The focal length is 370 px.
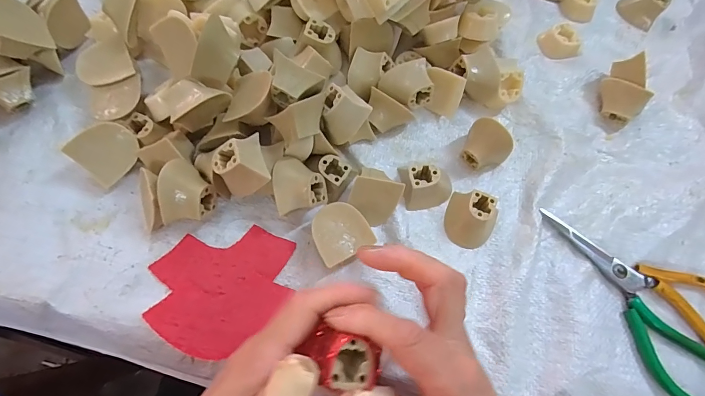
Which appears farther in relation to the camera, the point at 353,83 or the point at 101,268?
the point at 353,83

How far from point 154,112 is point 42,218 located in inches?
4.86

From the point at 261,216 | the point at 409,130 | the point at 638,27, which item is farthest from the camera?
the point at 638,27

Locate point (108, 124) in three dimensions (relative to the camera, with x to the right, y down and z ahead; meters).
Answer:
(-0.195, -0.059, 0.296)

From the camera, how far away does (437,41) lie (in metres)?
0.350

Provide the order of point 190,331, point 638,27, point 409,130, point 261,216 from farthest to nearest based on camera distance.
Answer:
point 638,27 → point 409,130 → point 261,216 → point 190,331

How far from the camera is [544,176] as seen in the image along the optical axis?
33.7 centimetres

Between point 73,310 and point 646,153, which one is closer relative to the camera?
point 73,310

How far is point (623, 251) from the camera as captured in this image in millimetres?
323

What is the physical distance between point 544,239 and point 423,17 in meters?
0.227

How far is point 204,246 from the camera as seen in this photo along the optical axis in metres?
0.301

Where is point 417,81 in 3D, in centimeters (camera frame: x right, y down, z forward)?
(5.6, -10.2, 32.3)

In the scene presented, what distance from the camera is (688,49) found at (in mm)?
405

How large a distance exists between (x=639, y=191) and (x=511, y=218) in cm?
12.4

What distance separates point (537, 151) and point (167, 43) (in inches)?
13.24

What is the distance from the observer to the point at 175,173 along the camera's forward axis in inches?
10.99

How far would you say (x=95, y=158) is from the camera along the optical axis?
299mm

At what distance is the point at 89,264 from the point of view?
0.290m

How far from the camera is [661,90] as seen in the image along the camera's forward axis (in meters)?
0.387

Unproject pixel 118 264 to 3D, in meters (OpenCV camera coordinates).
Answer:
(-0.183, 0.053, 0.292)

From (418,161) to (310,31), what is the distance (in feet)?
0.488

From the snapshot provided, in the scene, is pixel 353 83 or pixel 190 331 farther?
pixel 353 83

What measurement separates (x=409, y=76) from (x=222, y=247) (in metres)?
0.215
